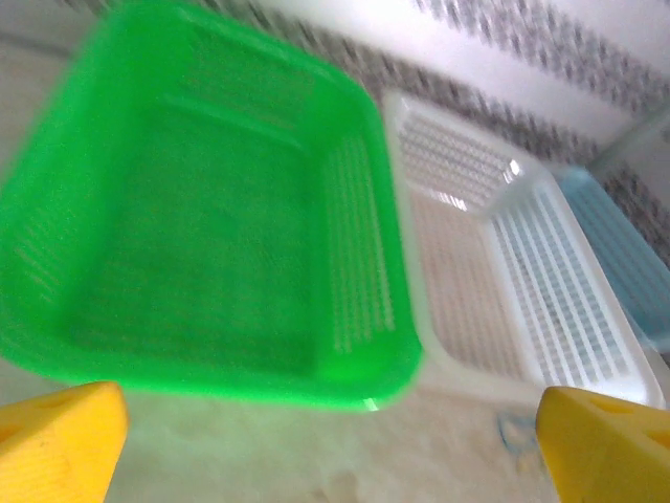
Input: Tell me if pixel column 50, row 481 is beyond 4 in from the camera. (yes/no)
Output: No.
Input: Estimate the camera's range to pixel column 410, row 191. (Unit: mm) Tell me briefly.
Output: Looking through the camera, pixel column 410, row 191 is about 551 mm away.
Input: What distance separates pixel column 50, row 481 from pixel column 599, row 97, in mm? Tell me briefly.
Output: The distance separating pixel column 50, row 481 and pixel column 599, row 97 is roughly 825 mm.
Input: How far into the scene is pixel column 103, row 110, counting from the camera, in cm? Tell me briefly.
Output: Pixel column 103, row 110 sits 30.4 cm from the camera.
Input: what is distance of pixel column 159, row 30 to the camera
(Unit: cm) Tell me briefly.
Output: From the lens, pixel column 159, row 30 is about 39.5 cm away.
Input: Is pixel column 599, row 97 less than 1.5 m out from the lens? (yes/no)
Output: Yes.
